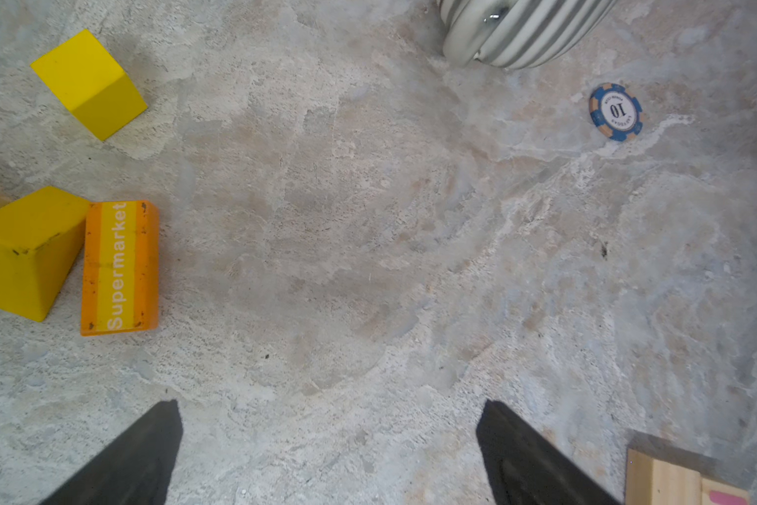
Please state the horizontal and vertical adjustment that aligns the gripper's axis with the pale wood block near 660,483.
Right 0.176 metres and down 0.104 metres
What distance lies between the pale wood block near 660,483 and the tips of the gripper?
0.208 metres
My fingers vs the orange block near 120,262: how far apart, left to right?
Left 0.097 metres
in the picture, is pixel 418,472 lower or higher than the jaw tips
Lower
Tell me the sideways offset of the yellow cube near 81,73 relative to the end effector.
Left 0.116 metres
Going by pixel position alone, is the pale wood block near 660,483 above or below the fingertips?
Below
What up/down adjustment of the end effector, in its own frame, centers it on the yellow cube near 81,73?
Up 0.078 metres
